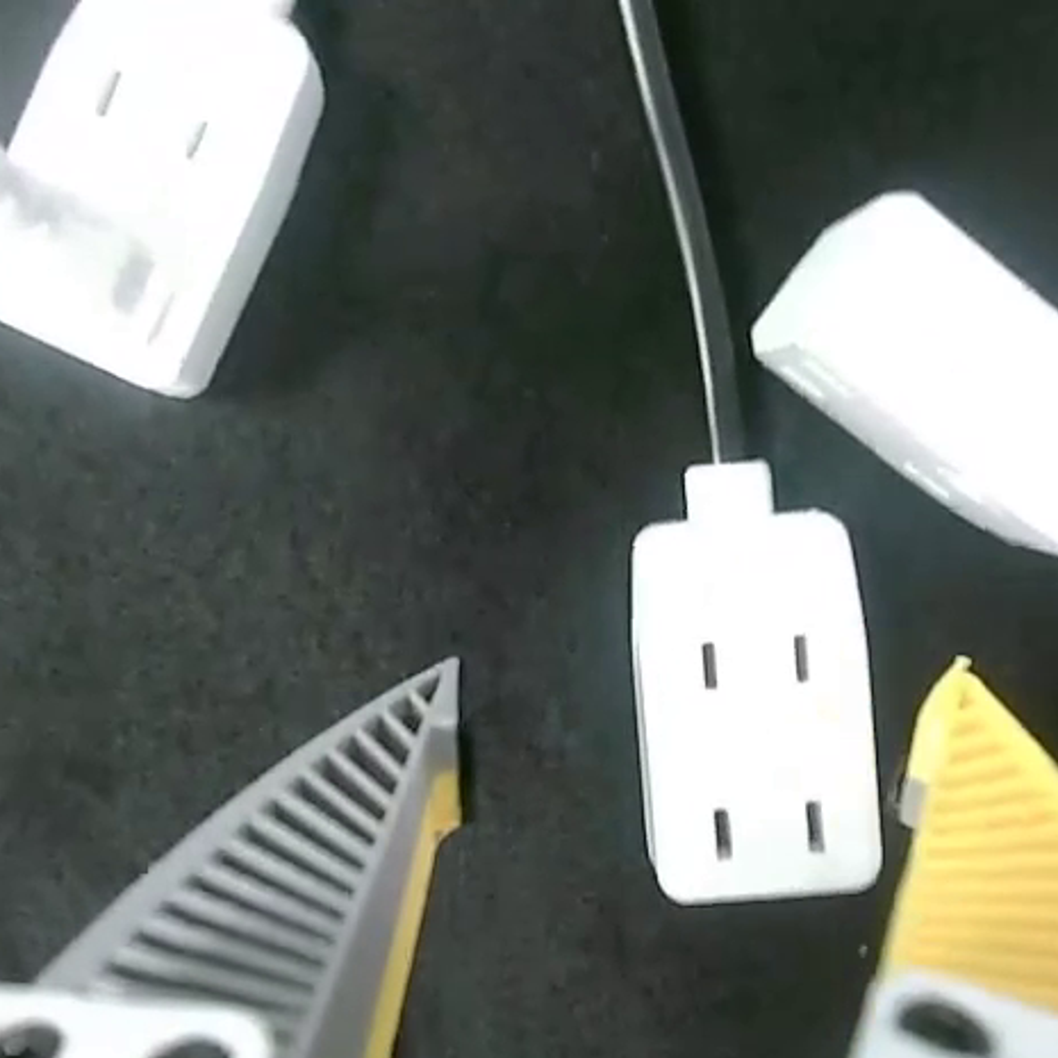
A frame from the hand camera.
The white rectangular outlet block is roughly 2.7 cm across.
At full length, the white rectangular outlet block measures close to 5.3 cm.
